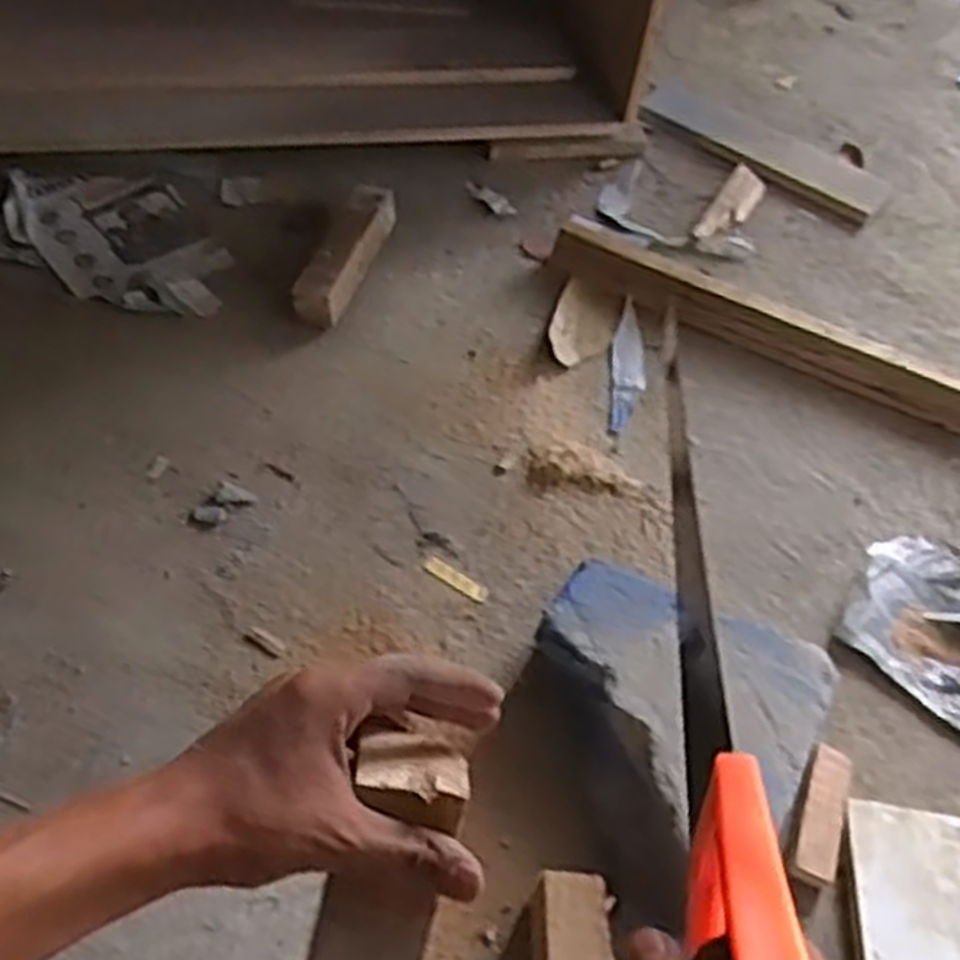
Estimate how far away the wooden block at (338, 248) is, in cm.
109.2
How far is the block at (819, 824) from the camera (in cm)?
74.7
